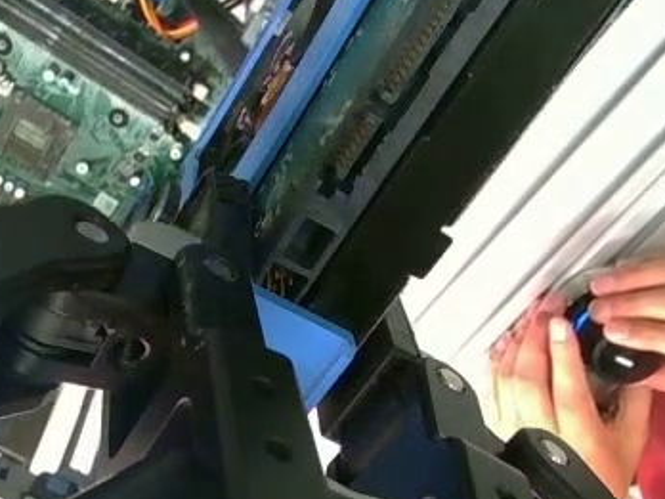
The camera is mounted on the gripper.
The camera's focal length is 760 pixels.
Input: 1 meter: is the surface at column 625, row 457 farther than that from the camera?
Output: Nope
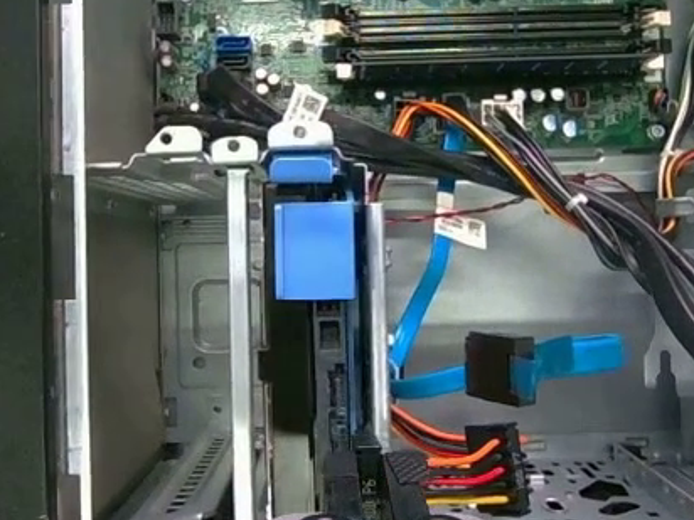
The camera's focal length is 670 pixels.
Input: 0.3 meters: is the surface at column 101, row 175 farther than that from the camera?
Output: Nope
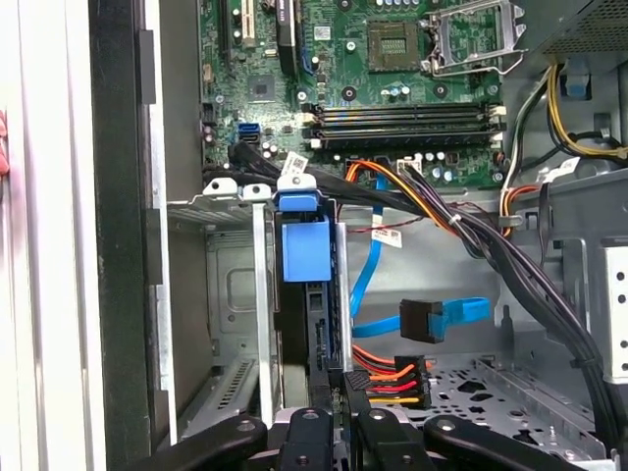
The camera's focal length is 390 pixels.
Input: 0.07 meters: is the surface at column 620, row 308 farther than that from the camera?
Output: Yep
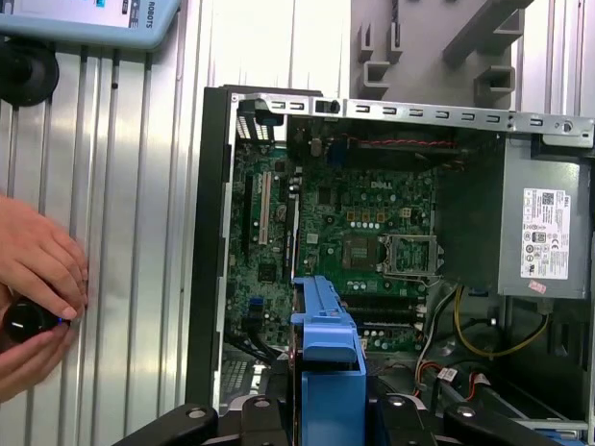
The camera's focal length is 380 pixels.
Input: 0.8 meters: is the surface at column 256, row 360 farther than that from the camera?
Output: Nope
